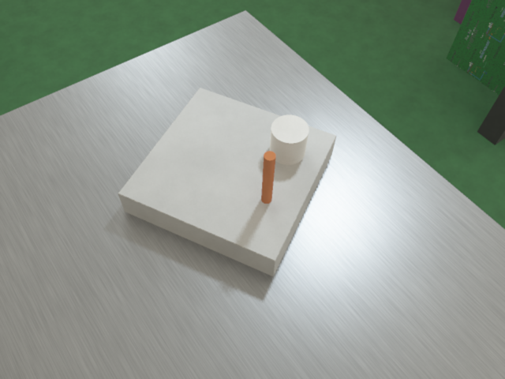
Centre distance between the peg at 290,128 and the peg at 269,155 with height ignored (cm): 5.5 cm
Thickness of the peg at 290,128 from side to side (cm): 3.1 cm
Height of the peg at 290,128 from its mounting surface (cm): 2.8 cm
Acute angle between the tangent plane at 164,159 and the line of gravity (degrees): 90°
